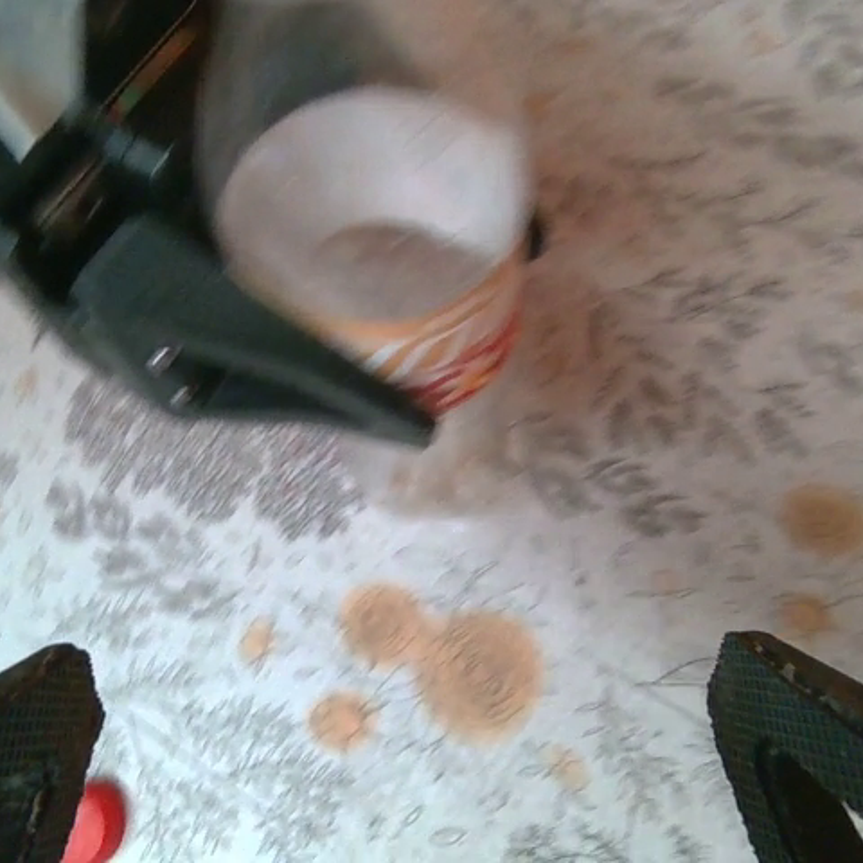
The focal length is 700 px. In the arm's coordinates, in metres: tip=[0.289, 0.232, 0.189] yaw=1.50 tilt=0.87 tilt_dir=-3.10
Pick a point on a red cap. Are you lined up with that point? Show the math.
Red cap: at (92, 824)
Going straight down, the gripper lands at: (466, 708)
Offset right in the picture ≈ -0.139 m
Offset up in the picture ≈ -0.038 m
Picture right, in the arm's axes = (cos(yaw), sin(yaw)) = (cos(1.50), sin(1.50)) = (0.071, 0.997)
Picture up, in the arm's axes = (-sin(yaw), cos(yaw)) = (-0.997, 0.071)
Move = offset right × picture right + offset up × picture up = -0.139 × (0.071, 0.997) + (-0.038) × (-0.997, 0.071) = (0.028, -0.141) m
Goal = tip + move = (0.289, 0.232) + (0.028, -0.141) = (0.317, 0.091) m
Length of the move = √(0.028² + (-0.141)²) = 0.144 m
Lined up (within 0.02 m)? 0.144 ≥ 0.02, so no
